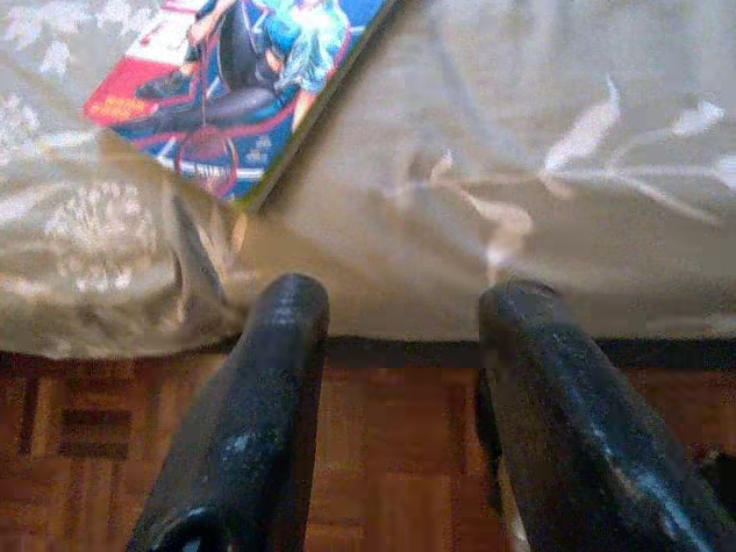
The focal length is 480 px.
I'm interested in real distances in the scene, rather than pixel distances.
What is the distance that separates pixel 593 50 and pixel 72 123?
10.94 inches

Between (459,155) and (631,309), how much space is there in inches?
5.31

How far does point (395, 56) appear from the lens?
0.777 feet

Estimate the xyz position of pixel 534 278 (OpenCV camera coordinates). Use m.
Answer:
(0.086, 0.001, 0.241)

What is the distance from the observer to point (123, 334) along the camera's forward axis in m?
0.33

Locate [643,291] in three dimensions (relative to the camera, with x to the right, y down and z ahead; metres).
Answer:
(0.145, 0.008, 0.245)

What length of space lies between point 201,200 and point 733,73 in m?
0.26

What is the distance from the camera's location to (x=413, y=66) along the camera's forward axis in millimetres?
235

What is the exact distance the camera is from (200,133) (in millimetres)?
242

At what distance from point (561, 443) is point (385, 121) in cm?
19.9

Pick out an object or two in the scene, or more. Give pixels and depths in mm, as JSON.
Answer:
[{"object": "comic book", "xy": [240, 78], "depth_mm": 244}]

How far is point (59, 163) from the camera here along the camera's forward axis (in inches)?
10.25

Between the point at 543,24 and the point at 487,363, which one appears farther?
the point at 543,24

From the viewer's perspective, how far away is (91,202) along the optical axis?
0.26 metres

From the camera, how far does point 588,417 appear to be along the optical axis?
0.06 meters

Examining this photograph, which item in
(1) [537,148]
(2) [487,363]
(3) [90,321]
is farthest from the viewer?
(3) [90,321]

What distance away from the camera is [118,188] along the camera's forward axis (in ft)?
0.84

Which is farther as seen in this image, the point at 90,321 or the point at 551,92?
the point at 90,321
